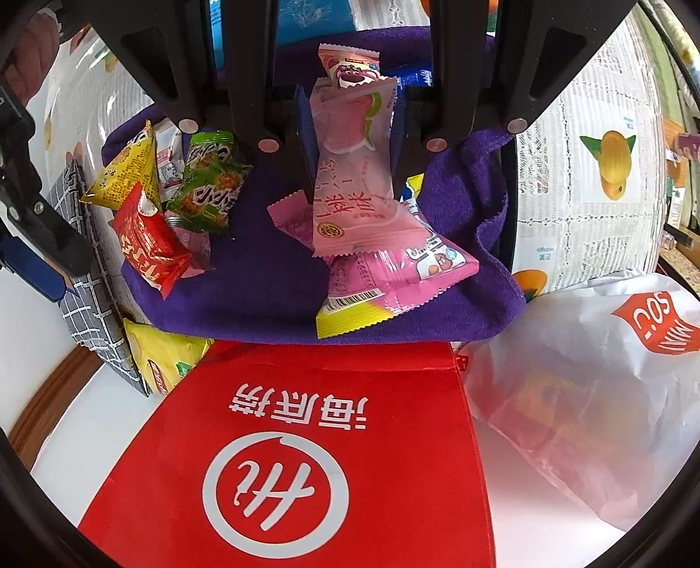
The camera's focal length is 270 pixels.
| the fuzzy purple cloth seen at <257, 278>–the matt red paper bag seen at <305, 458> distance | 14.8 cm |
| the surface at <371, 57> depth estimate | 12.7 cm |
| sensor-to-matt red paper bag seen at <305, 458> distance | 12.1 cm |
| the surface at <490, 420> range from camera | 17.5 cm |
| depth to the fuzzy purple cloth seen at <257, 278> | 21.8 cm |
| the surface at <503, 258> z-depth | 15.9 cm |
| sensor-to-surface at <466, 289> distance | 19.0 cm |
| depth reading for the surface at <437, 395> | 15.6 cm |
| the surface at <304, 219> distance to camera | 16.9 cm |
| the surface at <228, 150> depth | 16.0 cm |
